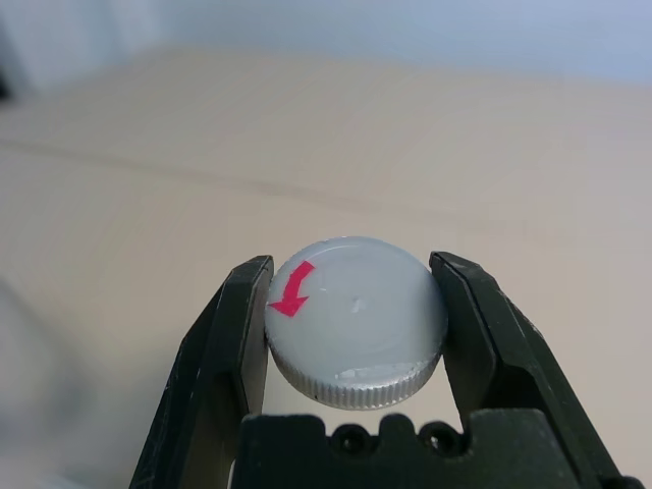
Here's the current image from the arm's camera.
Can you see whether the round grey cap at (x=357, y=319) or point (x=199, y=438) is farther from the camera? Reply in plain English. Between the round grey cap at (x=357, y=319) and point (x=199, y=438), the one lying at greater depth is the round grey cap at (x=357, y=319).
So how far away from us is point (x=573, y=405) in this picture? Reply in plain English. Along the camera's viewing axis, point (x=573, y=405) is 0.069 meters out.
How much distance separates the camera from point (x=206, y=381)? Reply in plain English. From the lens, point (x=206, y=381) is about 0.074 meters away.
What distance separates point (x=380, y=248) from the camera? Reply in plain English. The distance between the camera and point (x=380, y=248) comes out to 0.120 meters.
